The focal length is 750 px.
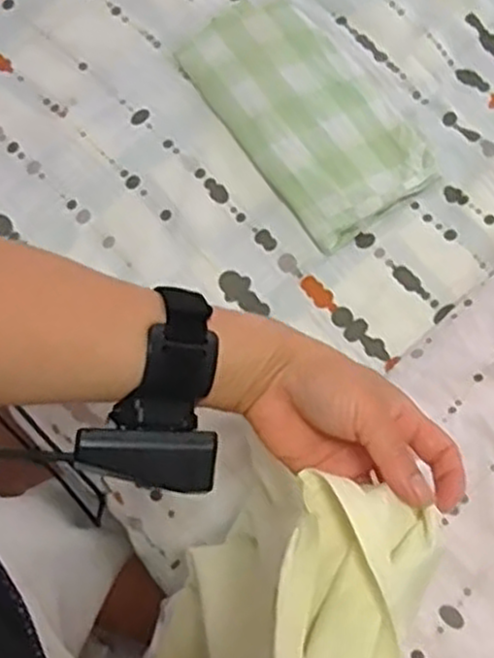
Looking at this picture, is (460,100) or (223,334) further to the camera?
(460,100)

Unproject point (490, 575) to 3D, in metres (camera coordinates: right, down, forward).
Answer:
(0.192, 0.194, 0.589)

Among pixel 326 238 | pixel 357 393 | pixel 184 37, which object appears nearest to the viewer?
pixel 357 393

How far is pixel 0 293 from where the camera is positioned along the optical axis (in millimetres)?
312

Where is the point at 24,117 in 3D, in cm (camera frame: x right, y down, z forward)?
(-21.7, -20.6, 74.0)

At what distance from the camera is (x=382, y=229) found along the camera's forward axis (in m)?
0.693

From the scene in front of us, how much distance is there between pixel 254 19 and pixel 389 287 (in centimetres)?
30.8

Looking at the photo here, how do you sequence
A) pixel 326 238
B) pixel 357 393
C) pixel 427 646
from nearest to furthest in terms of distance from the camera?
pixel 357 393 < pixel 427 646 < pixel 326 238

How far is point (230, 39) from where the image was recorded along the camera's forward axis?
0.745 meters

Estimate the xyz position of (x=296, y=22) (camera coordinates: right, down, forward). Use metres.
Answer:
(0.049, -0.305, 0.741)

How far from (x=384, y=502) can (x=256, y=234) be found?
0.387 meters

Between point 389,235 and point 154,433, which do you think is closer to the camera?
point 154,433

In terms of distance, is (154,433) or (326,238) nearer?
(154,433)

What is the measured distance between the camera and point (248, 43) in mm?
739

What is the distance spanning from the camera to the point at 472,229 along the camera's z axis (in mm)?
692

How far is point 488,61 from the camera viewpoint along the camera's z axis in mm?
749

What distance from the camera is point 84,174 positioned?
720mm

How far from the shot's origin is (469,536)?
59.3cm

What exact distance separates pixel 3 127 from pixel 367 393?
523 mm

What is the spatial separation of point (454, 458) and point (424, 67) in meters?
0.491

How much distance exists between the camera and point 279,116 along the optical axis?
2.317ft

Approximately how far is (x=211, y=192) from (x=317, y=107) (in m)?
0.128

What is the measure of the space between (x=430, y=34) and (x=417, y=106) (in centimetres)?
8.6
